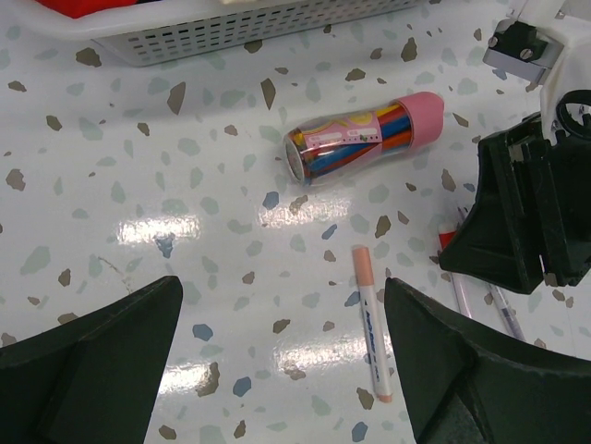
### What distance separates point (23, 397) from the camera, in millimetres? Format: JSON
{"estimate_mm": 63}

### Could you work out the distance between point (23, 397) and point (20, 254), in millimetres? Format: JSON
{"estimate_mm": 251}

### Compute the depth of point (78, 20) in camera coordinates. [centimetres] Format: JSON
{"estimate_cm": 17.7}

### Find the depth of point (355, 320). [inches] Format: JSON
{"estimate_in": 11.5}

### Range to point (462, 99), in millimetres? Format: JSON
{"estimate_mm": 328}

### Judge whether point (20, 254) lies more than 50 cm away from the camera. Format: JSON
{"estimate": false}

